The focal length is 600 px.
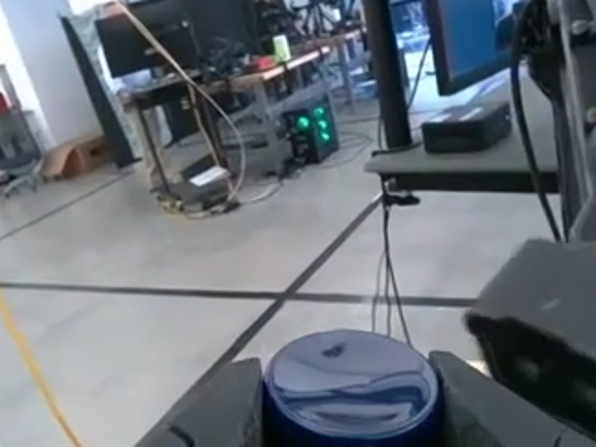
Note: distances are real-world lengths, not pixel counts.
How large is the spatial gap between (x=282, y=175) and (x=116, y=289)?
1850 millimetres

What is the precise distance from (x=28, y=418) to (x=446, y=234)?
7.135ft

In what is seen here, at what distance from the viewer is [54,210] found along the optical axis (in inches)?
217.82

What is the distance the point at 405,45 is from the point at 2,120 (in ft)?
19.587

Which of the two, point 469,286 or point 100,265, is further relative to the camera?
point 100,265

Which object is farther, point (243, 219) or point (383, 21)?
point (243, 219)

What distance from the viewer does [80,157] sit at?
616.7 cm

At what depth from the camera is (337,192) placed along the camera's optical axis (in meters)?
4.140

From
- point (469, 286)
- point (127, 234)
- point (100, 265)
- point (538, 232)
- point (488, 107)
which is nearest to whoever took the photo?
point (488, 107)

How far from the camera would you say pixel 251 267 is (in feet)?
10.811

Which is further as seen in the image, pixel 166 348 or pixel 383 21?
pixel 166 348

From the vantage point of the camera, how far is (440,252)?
2.951 meters

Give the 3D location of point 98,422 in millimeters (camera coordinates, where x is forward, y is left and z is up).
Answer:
(2265, 781, -778)

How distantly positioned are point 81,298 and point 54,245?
52.17 inches

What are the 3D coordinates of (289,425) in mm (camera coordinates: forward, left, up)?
(87, 1, -30)

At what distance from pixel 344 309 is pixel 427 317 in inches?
15.01

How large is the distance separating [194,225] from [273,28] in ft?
6.762

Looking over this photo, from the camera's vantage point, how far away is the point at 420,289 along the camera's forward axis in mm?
2650

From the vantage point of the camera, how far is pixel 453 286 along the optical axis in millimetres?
2619

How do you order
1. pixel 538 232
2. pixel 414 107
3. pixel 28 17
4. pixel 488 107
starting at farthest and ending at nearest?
1. pixel 28 17
2. pixel 538 232
3. pixel 414 107
4. pixel 488 107

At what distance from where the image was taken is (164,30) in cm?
459.8

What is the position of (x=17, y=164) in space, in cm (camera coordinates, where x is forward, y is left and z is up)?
(611.2, 286.9, 59.5)

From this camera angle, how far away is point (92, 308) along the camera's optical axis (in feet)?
10.915
